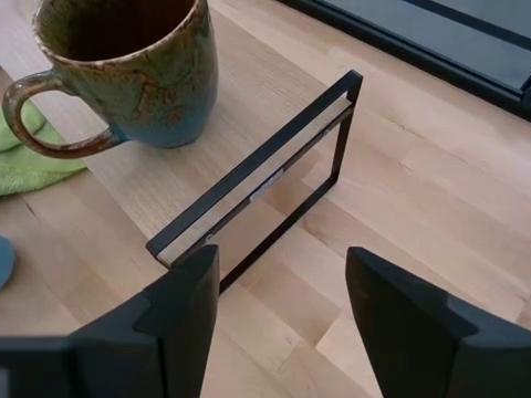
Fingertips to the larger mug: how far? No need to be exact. 9 in
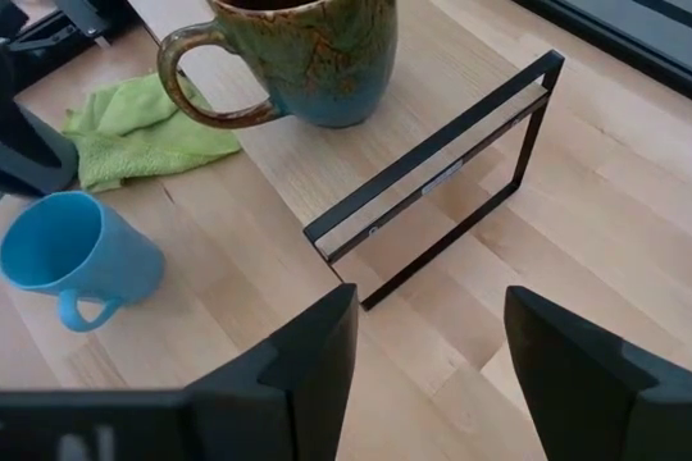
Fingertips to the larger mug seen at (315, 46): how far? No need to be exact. 6 in
